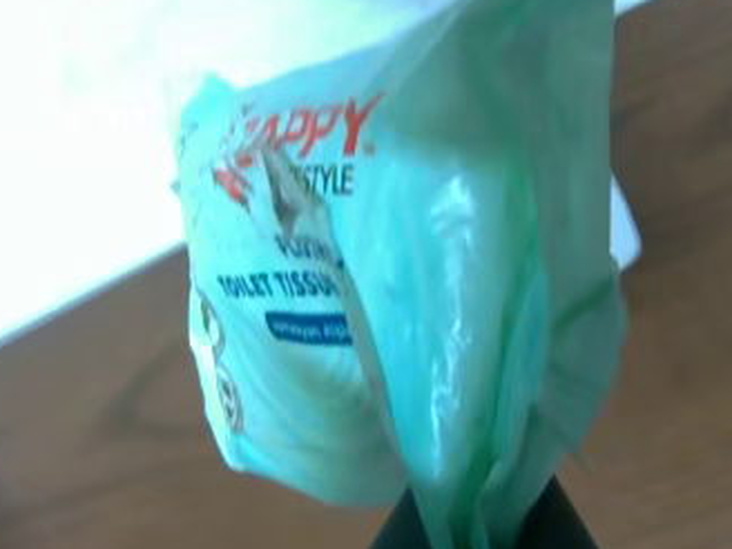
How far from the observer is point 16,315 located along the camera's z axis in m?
0.546

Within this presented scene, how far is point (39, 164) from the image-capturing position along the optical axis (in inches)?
16.91

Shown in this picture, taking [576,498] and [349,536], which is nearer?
[576,498]

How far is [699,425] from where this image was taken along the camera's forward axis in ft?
1.067

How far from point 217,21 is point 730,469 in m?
0.328

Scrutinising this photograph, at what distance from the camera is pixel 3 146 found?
41.3cm

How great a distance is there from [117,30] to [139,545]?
0.286m

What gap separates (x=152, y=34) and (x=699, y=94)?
292mm

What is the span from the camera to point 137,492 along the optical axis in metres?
0.461

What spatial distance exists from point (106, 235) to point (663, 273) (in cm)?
34.6

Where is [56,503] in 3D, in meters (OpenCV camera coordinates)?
(-0.189, 0.141, 0.485)

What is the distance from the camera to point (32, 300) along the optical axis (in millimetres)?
535

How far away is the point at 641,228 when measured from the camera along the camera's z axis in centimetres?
37.3

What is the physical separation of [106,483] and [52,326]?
132mm

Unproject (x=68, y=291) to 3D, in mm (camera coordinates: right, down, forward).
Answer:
(-203, 11, 536)

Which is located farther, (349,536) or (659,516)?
(349,536)

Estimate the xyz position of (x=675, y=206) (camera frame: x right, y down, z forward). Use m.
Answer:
(0.165, -0.036, 0.368)

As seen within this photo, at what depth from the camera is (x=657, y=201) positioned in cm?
37.3

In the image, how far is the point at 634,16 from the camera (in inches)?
16.55

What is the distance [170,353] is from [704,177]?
0.342 meters
